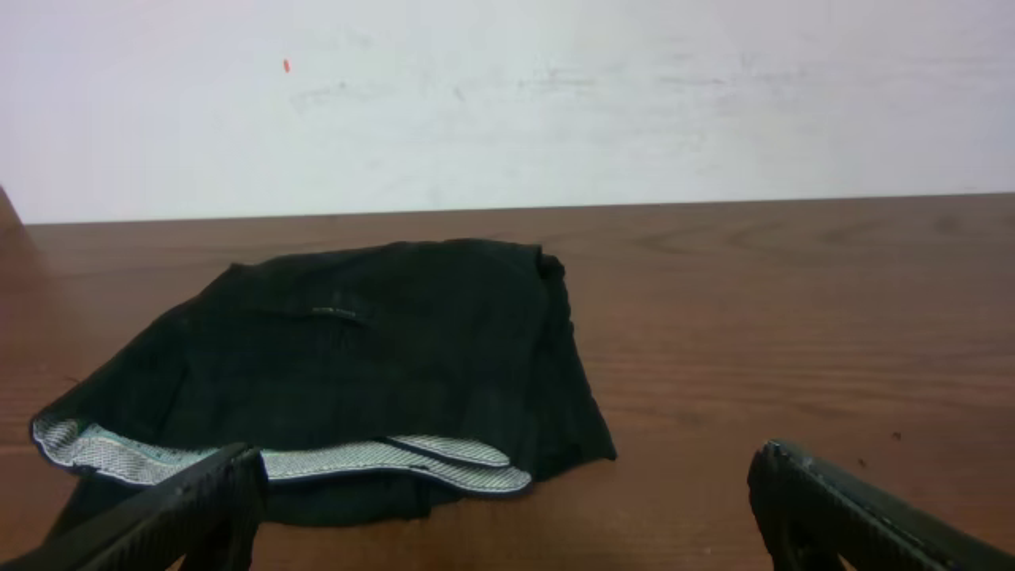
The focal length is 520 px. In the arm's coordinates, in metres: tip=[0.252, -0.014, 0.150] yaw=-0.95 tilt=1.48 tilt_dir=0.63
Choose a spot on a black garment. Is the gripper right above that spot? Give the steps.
Black garment: at (383, 356)
Spot straight below the gripper: below the picture
Offset right in the picture ≈ -0.073 m
Offset up in the picture ≈ 0.168 m
Picture right, in the arm's axes = (cos(yaw), sin(yaw)) = (cos(-0.95), sin(-0.95)) = (0.582, -0.813)
Picture up, in the arm's axes = (-sin(yaw), cos(yaw)) = (0.813, 0.582)
Move = offset right × picture right + offset up × picture up = -0.073 × (0.582, -0.813) + 0.168 × (0.813, 0.582) = (0.094, 0.157) m
Goal = tip + move = (0.252, -0.014) + (0.094, 0.157) = (0.346, 0.143) m
Length of the move = √(0.094² + 0.157²) = 0.183 m
Lined up (within 0.02 m)? 0.183 ≥ 0.02, so no
